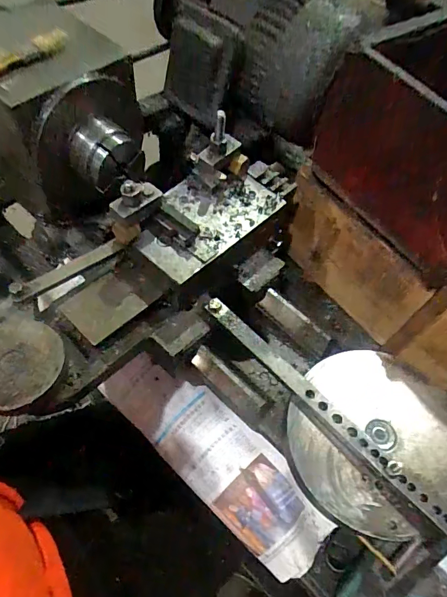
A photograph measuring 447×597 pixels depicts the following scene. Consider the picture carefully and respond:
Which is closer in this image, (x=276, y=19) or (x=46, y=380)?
(x=46, y=380)

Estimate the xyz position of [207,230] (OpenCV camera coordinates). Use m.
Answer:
(-0.020, -0.077, 0.478)

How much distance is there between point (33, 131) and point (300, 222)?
40.4cm

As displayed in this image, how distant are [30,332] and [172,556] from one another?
1.113ft

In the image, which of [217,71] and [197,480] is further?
[217,71]

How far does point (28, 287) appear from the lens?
438 millimetres

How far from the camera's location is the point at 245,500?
467 millimetres

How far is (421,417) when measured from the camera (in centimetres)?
42.9

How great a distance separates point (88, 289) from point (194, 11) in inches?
15.69

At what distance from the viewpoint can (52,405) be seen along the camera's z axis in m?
0.407

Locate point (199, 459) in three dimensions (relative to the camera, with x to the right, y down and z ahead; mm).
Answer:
(-31, 207, 501)

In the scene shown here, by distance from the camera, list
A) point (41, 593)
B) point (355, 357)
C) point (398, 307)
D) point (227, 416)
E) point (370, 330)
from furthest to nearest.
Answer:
point (370, 330)
point (398, 307)
point (227, 416)
point (355, 357)
point (41, 593)

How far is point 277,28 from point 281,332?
1.466ft

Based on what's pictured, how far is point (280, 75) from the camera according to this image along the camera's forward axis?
0.662 metres

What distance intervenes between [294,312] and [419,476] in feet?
0.727

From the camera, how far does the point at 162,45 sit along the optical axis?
81.2cm

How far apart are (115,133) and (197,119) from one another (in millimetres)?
259

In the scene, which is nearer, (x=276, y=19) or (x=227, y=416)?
(x=227, y=416)

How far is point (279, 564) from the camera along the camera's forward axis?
0.446 meters

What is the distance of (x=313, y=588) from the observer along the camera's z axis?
44.9cm

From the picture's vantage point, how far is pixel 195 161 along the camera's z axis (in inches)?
19.69

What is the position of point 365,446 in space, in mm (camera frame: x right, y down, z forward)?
(139, 145, 391)

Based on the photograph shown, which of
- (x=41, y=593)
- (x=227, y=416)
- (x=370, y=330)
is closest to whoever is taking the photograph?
(x=41, y=593)
